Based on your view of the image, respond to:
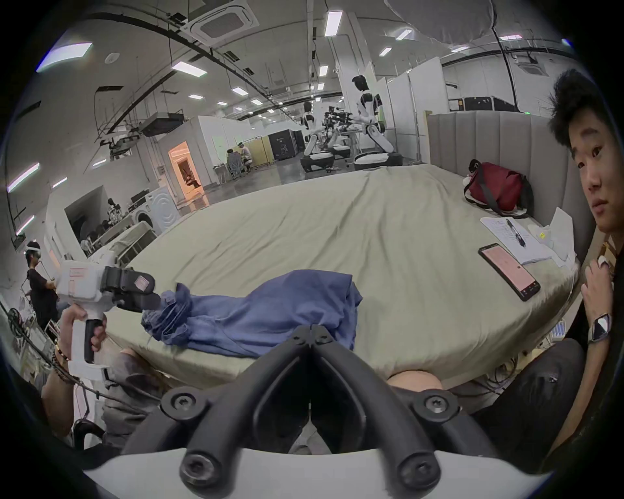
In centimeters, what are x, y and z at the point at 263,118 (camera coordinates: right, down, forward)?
(-216.6, -583.6, 668.9)

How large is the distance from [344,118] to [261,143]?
632.7 cm

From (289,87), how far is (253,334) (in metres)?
9.36

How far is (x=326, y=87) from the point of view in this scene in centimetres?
587.9

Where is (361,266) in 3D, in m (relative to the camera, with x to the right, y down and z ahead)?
(0.099, 0.034, 0.361)

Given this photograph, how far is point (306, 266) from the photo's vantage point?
399 millimetres

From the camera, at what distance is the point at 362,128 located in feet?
7.19

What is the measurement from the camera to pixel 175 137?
5126mm

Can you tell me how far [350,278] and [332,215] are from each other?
0.36 metres

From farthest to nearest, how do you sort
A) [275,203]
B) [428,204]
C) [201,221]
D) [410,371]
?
[201,221] → [275,203] → [428,204] → [410,371]

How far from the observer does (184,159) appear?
5.86 m

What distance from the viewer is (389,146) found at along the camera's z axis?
2.21 m

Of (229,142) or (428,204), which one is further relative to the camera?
(229,142)

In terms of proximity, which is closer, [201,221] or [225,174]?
[201,221]

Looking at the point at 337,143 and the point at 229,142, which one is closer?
the point at 337,143

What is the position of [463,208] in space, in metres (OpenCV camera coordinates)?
(0.492, -0.135, 0.456)

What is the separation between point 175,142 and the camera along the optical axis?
523.9cm

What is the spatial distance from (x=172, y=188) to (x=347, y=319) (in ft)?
29.04

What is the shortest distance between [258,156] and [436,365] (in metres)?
8.62

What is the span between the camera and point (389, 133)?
3.54m

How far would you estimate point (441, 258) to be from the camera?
1.056 feet

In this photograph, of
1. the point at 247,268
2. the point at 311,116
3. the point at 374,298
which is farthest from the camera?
the point at 311,116

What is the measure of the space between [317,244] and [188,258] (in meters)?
0.48
